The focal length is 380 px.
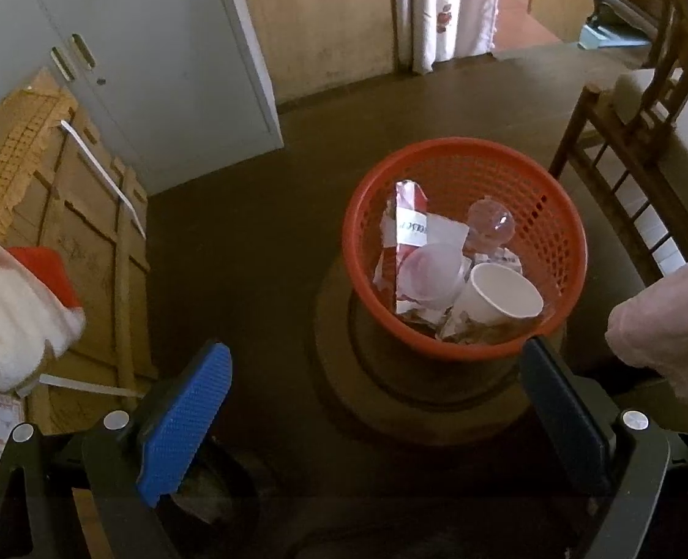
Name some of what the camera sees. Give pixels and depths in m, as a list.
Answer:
- round dark wooden stand (418, 385): 0.420 m
- dark floor (241, 244): 0.963 m

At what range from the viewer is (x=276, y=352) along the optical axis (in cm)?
82.7

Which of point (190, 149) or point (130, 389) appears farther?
point (190, 149)

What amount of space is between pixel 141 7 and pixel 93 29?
0.420 feet

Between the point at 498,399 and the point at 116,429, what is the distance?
0.42 metres

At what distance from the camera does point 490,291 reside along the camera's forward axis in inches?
11.44

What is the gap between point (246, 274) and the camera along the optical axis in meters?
0.92

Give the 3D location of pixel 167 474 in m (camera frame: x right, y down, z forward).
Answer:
(-0.042, 0.046, 0.073)

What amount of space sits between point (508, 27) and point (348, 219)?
1.93m

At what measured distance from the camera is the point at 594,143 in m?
0.61

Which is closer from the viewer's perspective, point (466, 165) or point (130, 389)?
point (466, 165)

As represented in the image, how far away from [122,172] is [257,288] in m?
0.54

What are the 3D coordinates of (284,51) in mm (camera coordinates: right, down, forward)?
(-233, -810, 1170)

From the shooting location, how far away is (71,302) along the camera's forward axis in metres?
0.48

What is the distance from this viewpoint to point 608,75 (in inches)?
45.58

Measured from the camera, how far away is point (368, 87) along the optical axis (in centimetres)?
126.6

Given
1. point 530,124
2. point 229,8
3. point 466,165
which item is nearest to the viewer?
point 466,165

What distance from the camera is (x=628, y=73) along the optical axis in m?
0.45
